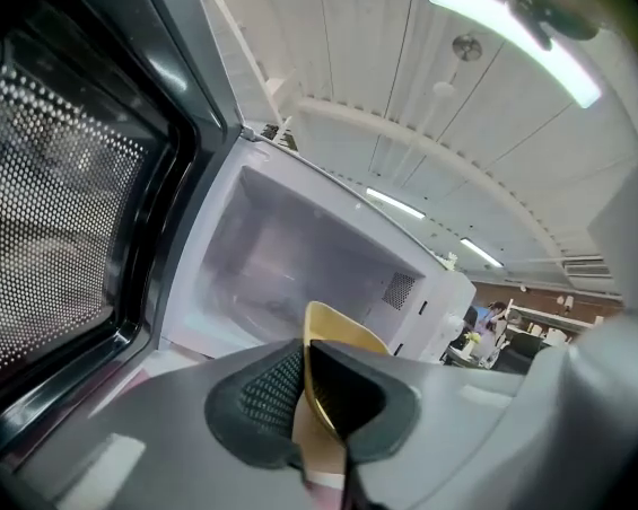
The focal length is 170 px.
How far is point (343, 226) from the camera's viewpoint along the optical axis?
7.28 inches

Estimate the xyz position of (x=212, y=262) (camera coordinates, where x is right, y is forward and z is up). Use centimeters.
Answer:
(-20.3, 29.3, -1.4)

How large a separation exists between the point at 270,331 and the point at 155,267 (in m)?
0.169

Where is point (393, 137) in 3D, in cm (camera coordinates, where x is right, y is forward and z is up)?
(96.9, 185.8, 151.4)

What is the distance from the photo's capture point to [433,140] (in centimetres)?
174.0

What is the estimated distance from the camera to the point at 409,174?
2.620 m

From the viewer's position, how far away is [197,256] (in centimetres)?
13.8

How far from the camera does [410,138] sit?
1.781 m

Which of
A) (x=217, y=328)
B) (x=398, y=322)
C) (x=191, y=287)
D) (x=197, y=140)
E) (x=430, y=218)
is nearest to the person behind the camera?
(x=197, y=140)

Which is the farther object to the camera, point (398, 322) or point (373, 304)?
point (373, 304)

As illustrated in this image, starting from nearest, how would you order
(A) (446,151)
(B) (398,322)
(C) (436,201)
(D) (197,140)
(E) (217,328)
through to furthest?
(D) (197,140) → (E) (217,328) → (B) (398,322) → (A) (446,151) → (C) (436,201)

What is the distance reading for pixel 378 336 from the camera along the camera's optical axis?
259 mm

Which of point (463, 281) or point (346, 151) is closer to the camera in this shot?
point (463, 281)

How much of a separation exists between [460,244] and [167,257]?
16.206ft

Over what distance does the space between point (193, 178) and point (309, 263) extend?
36.9cm

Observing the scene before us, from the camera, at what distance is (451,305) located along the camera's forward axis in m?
0.222

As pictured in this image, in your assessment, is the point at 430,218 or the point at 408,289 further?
the point at 430,218

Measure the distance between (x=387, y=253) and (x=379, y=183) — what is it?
12.239 ft

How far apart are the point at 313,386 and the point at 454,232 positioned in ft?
15.431

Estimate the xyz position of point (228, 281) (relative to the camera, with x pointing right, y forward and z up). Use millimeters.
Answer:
(-175, 303, -51)

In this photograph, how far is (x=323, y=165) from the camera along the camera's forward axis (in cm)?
370.9

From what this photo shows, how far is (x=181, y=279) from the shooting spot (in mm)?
130

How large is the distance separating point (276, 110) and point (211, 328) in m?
1.668
